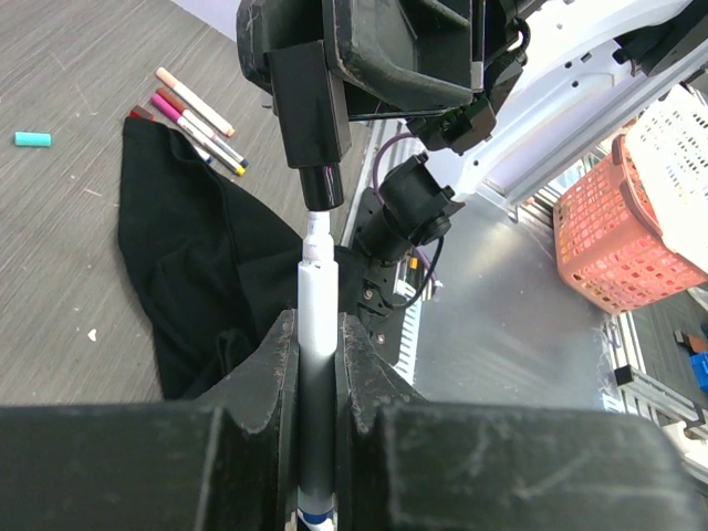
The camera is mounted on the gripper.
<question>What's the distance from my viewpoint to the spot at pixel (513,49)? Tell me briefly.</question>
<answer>About 29.5 centimeters.</answer>
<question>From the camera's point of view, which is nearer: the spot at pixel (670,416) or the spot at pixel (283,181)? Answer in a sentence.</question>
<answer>The spot at pixel (283,181) is closer.</answer>
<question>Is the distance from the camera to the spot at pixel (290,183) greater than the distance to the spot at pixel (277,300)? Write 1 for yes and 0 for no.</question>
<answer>1</answer>
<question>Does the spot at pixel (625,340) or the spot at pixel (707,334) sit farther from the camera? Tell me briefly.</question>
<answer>Looks like the spot at pixel (707,334).</answer>
